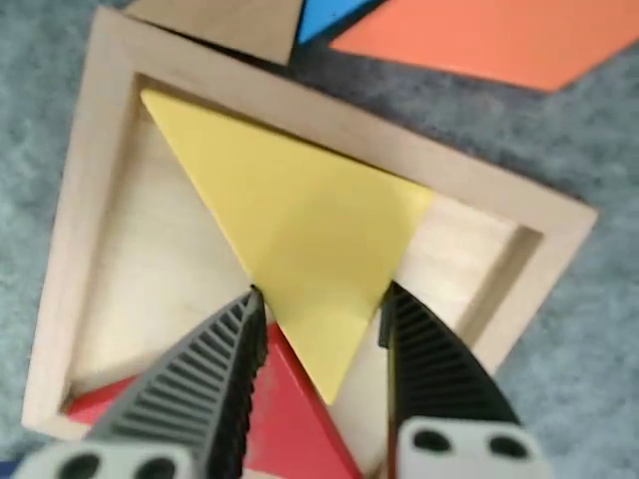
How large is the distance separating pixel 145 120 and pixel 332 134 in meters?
0.044

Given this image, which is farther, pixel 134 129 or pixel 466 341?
pixel 466 341

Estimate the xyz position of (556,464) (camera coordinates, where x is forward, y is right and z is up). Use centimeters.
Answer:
(15.0, 8.0, -7.5)

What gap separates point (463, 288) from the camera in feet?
0.402

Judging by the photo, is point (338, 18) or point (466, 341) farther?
point (466, 341)

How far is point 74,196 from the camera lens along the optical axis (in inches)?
4.22

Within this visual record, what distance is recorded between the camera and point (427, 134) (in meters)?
0.106

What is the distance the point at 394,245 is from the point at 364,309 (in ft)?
0.067

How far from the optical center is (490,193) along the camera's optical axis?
107 mm

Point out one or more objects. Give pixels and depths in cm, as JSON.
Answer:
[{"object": "tray", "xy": [79, 230], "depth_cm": 11.1}, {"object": "yellow triangle", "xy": [299, 214], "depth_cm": 11.0}]

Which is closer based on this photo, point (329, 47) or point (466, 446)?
point (466, 446)

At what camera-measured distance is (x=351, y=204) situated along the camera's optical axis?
10.9 cm

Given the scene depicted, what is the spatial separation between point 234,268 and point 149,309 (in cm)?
2.8

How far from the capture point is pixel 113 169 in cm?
10.6

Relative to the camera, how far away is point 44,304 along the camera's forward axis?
120 millimetres

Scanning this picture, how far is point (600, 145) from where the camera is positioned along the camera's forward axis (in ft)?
0.350

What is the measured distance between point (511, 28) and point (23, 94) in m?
0.106

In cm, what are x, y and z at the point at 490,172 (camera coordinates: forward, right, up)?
(10.5, 4.0, 1.6)
